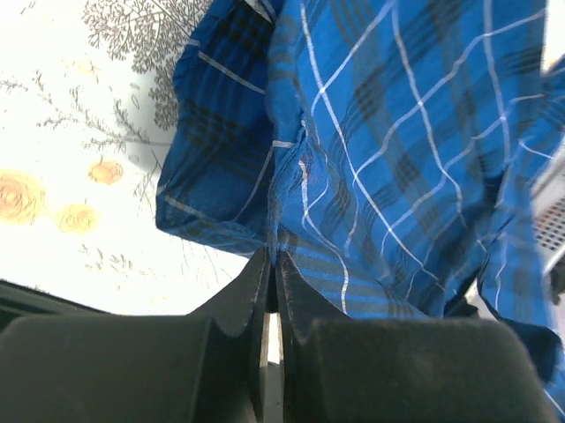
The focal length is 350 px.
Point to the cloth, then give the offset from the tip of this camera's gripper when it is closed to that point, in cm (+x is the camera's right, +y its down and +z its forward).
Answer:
[397, 150], offset (13.4, -8.8, 22.4)

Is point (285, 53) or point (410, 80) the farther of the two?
point (410, 80)

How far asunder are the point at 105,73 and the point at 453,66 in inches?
13.08

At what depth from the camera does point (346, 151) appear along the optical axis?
0.321 m

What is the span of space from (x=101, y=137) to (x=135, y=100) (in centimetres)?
3.3

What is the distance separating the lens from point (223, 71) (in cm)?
22.6

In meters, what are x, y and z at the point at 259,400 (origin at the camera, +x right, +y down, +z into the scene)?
(-0.003, 0.036, 0.067)

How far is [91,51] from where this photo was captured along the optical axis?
0.196 meters

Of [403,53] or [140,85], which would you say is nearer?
[140,85]

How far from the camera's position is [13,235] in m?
0.222

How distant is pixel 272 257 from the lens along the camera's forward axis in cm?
12.9

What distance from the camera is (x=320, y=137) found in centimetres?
27.6

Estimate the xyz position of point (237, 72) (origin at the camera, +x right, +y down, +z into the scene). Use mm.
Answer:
(-26, -95, 230)

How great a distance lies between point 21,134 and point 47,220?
0.194 feet

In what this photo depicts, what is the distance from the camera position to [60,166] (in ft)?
0.712

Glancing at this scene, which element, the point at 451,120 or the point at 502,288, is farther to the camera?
the point at 502,288

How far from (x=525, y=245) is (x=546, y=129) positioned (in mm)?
171

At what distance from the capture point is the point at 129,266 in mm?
278
